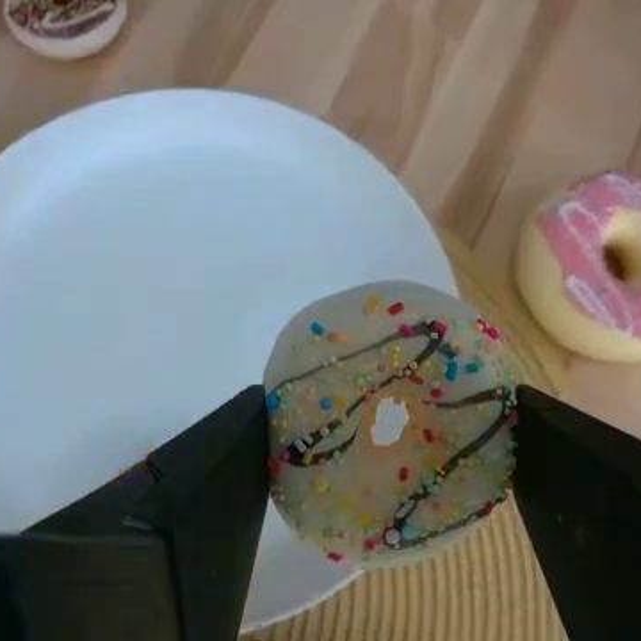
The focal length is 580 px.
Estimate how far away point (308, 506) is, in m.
0.093
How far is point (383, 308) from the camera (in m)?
0.095
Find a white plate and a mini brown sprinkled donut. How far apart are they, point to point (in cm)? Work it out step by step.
White plate: pixel (187, 210), depth ~ 23.5 cm
Mini brown sprinkled donut: pixel (389, 376), depth ~ 9.3 cm
Difference across the image ~ 8.9 cm
Depth difference = 23.5 - 9.3 = 14.2 cm
Total distance = sqrt(difference across the image**2 + depth difference**2) = sqrt(8.9**2 + 14.2**2) = 16.8 cm
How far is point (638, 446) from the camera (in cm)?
7.9
